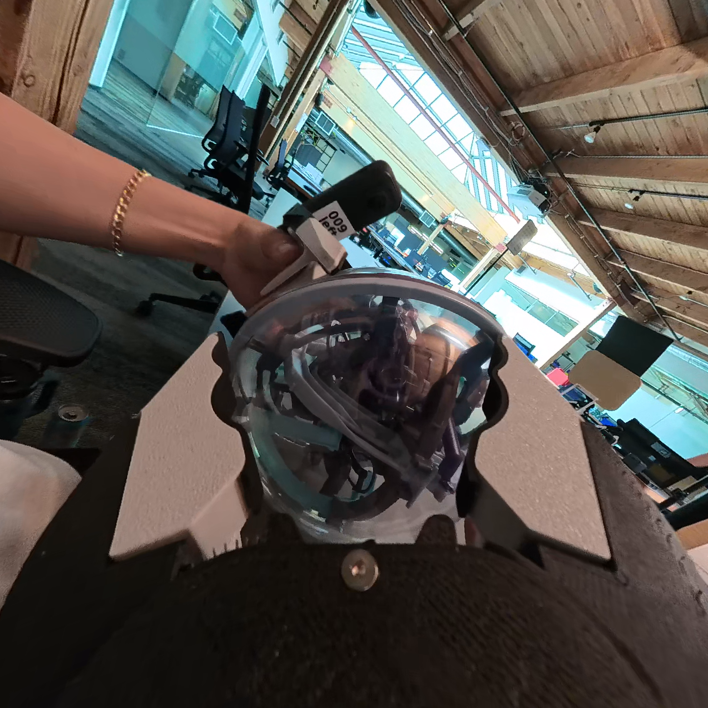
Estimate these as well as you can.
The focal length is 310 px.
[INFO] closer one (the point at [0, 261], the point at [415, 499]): The point at [415, 499].
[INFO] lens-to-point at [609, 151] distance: 407.0 cm.
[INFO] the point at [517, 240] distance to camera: 332.4 cm.
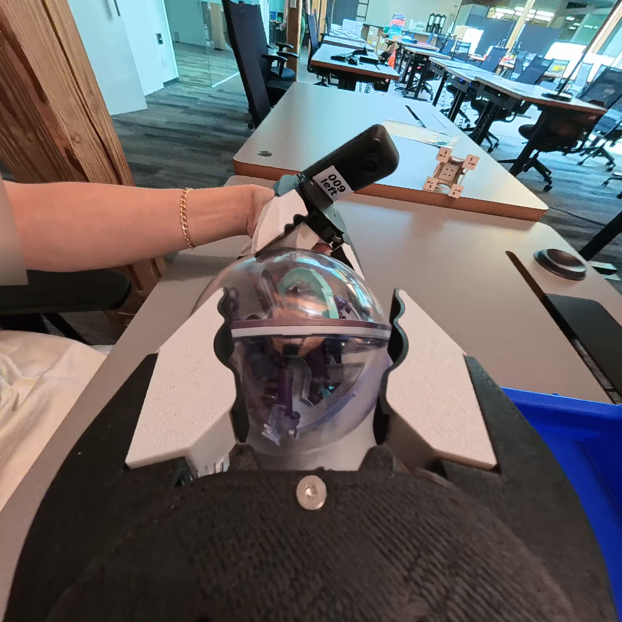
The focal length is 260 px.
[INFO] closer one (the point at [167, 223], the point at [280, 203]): The point at [280, 203].
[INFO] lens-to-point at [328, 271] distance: 16.6 cm.
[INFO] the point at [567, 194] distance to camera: 296.4 cm.
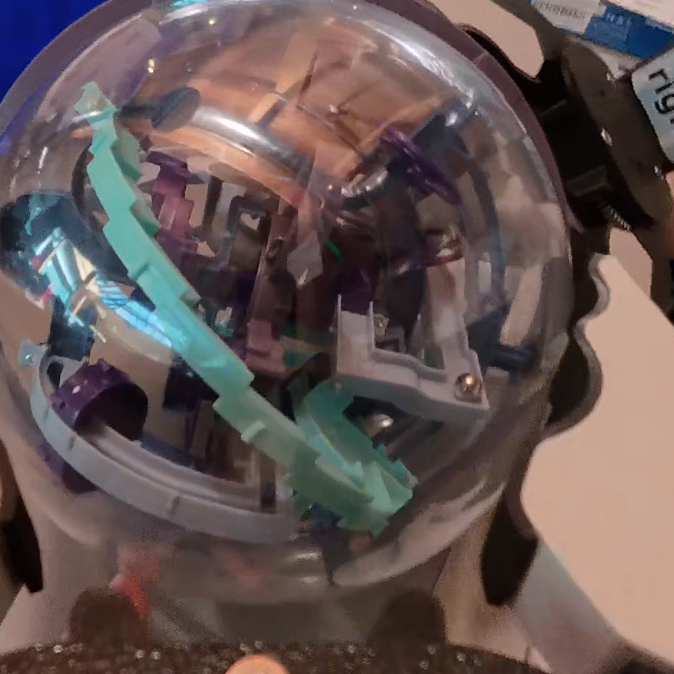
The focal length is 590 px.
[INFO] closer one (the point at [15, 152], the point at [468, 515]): The point at [15, 152].
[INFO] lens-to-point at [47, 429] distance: 11.4 cm.
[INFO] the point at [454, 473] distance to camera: 12.9 cm.
